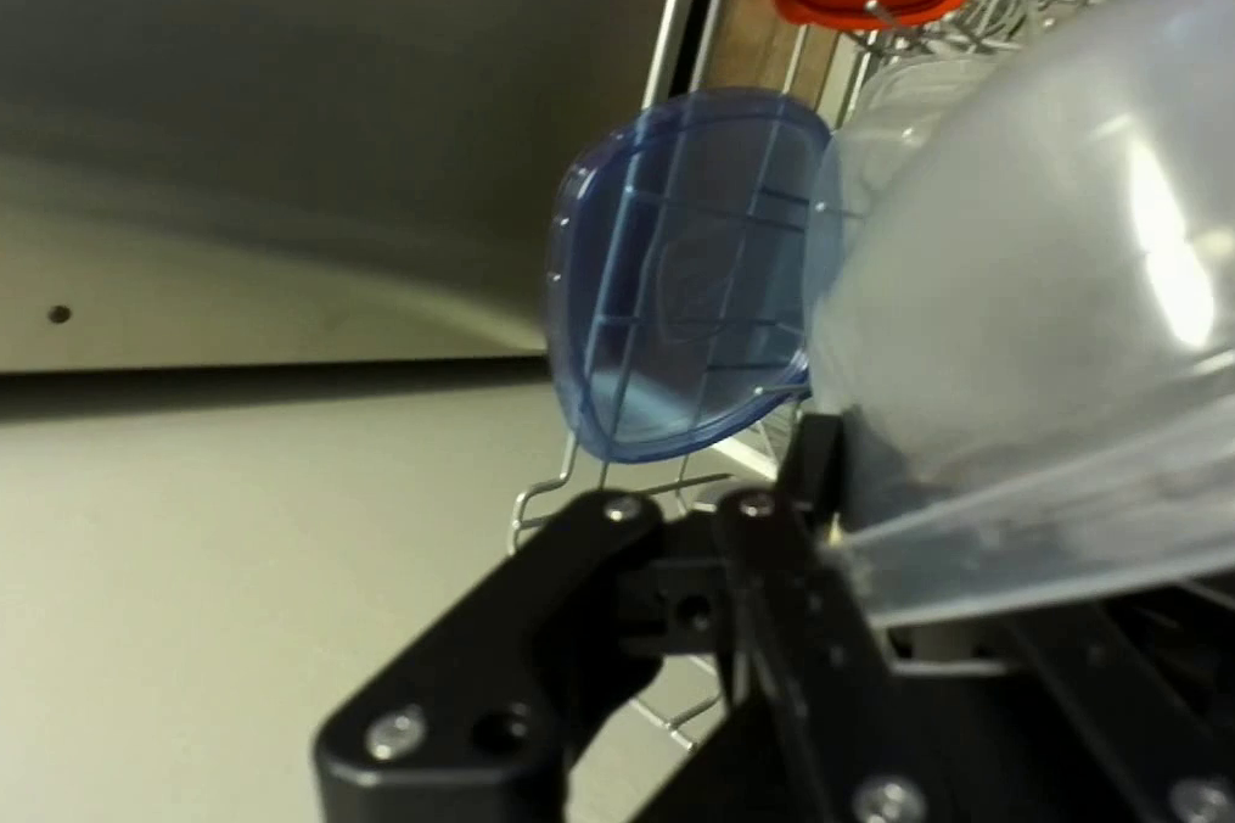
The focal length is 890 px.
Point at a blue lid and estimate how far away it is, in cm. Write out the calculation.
Pixel: (681, 212)
Edges: (663, 458), (699, 92)
Size in pixels = sqrt((699 - 663)^2 + (458 - 92)^2) = 368 px
Actual size ≈ 17.8 cm
Distance from the camera = focal length * actual size / size in pixels = 890 * 17.8 / 368 = 43.0 cm
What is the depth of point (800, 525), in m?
0.122
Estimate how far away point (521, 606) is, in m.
0.104
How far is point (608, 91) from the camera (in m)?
1.049
